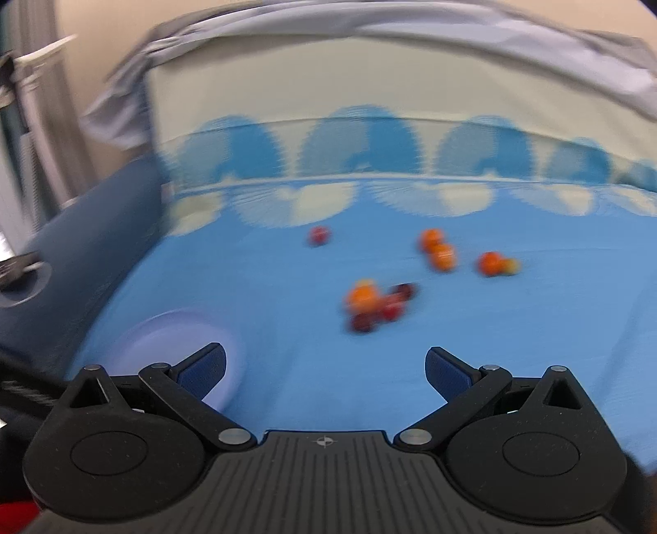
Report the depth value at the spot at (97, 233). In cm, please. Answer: 41.8 cm
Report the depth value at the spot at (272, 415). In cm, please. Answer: 27.9 cm
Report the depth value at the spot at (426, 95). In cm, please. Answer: 53.8 cm
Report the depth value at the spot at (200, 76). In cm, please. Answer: 53.8 cm
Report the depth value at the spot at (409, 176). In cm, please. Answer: 62.8 cm
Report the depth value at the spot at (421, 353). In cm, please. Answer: 31.6 cm
